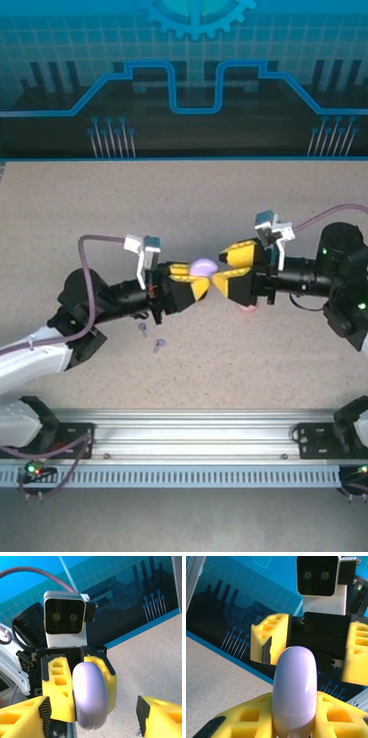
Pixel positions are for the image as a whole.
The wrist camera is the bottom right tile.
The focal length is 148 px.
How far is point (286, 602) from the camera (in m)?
0.663
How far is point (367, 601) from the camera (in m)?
0.240
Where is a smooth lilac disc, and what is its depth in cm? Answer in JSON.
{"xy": [293, 690], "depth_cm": 5.8}
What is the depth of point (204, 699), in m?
0.425
